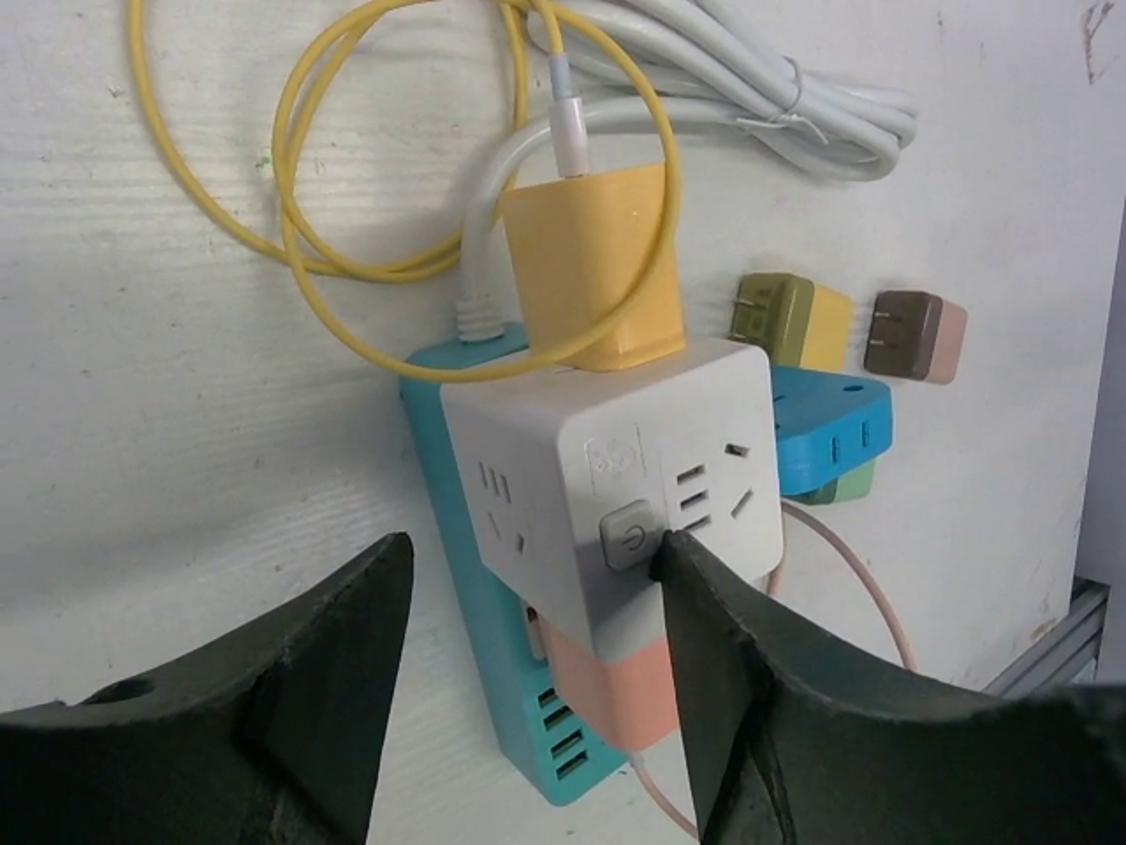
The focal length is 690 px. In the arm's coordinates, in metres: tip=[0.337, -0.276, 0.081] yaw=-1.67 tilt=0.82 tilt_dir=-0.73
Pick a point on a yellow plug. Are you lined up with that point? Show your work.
Yellow plug: at (581, 233)
Spot straight below the gripper: (536, 541)
Error right in the image ~ 0.011 m
Error up in the image ~ 0.064 m
Image right, in the arm's axes = (cos(yaw), sin(yaw)) = (cos(-1.67), sin(-1.67)) = (-0.099, -0.995)
Image up, in the arm's axes = (-sin(yaw), cos(yaw)) = (0.995, -0.099)
Move = error right * image right + error up * image up = 0.011 * (-0.099, -0.995) + 0.064 * (0.995, -0.099) = (0.063, -0.017) m
New position = tip + move = (0.337, -0.276) + (0.063, -0.017) = (0.400, -0.293) m
Distance to move = sqrt(0.063**2 + (-0.017)**2) = 0.065 m
Lined up (within 0.02 m)? 0.065 >= 0.02, so no
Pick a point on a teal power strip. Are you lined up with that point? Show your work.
Teal power strip: at (549, 743)
Spot straight below the gripper: (536, 541)
Error right in the image ~ 0.030 m
Error up in the image ~ -0.089 m
Image right, in the arm's axes = (cos(yaw), sin(yaw)) = (cos(-1.67), sin(-1.67)) = (-0.099, -0.995)
Image up, in the arm's axes = (-sin(yaw), cos(yaw)) = (0.995, -0.099)
Move = error right * image right + error up * image up = 0.030 * (-0.099, -0.995) + (-0.089) * (0.995, -0.099) = (-0.092, -0.021) m
New position = tip + move = (0.337, -0.276) + (-0.092, -0.021) = (0.245, -0.297) m
Distance to move = sqrt((-0.092)**2 + (-0.021)**2) = 0.094 m
Lined up (within 0.02 m)? 0.094 >= 0.02, so no
